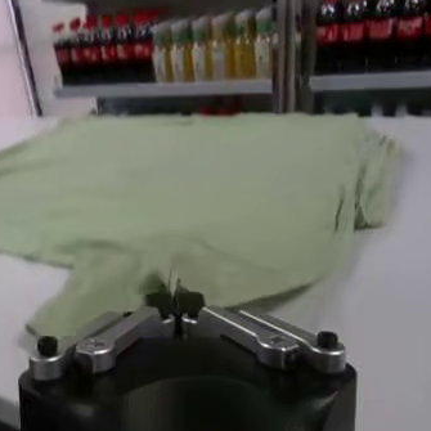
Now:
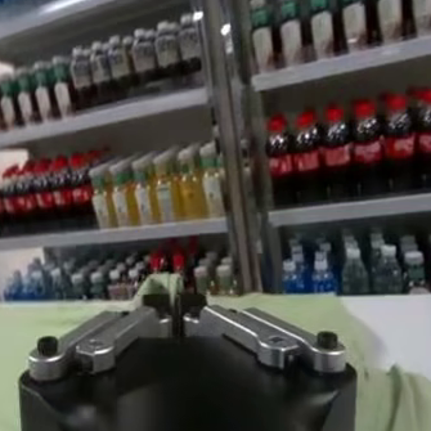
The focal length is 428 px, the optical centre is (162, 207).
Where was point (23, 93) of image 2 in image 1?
out of view
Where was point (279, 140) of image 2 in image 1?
[330, 10]
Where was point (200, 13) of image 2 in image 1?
out of view
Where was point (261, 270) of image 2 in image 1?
hidden
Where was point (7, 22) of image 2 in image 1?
out of view
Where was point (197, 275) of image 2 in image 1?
hidden
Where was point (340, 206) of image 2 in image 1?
[374, 76]
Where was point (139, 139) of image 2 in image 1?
[196, 1]
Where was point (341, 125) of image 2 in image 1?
out of view
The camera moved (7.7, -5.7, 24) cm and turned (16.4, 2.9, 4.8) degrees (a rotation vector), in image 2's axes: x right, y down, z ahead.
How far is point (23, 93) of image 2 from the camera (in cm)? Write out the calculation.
Same point in image 1: out of view, so can't triangulate
Depth ≈ 137.8 cm
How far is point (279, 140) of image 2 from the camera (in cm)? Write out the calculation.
Same point in image 1: (330, 10)
Lens distortion: small
Corrected for the turn = (330, 10) rotated by (-16.4, -2.9, -4.8) degrees = (282, 136)
Parallax in y = 136 - 140 = -4 px, too small to triangulate
Depth ≈ 110.0 cm
